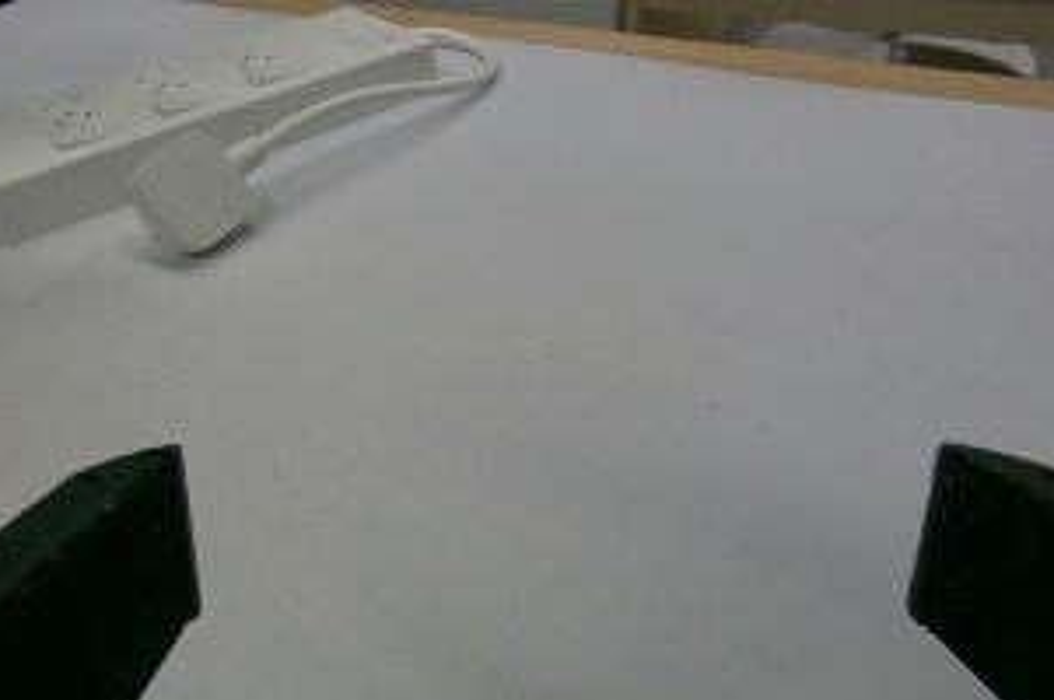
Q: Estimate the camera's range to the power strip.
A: 0.305 meters
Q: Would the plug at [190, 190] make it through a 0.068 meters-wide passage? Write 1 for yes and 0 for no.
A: 1
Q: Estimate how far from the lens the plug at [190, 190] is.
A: 0.271 meters
